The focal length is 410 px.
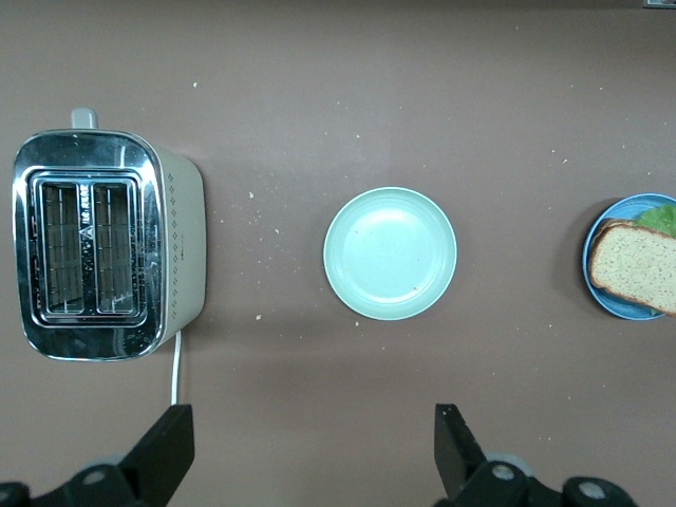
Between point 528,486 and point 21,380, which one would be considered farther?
point 21,380

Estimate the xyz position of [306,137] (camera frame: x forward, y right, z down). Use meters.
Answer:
(0.610, -0.052, -0.180)

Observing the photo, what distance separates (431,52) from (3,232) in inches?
27.04

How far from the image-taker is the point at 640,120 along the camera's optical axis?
634 millimetres

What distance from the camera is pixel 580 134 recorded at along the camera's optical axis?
631mm

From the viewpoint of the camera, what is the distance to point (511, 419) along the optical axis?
66.4cm

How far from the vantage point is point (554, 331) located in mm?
656

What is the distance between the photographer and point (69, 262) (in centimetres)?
44.5

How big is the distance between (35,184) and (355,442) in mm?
554

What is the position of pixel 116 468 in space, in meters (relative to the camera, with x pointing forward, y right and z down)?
(0.107, -0.060, 0.056)

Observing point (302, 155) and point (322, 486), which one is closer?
point (302, 155)

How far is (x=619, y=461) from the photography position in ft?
2.23

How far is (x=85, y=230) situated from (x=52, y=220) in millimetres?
42

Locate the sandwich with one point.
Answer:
[635, 266]

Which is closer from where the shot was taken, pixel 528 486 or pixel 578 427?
pixel 528 486

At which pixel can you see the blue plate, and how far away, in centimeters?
[617,305], 64.0 centimeters

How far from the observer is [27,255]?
0.42 m

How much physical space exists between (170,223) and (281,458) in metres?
0.42

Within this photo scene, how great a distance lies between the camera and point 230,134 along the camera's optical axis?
0.60m
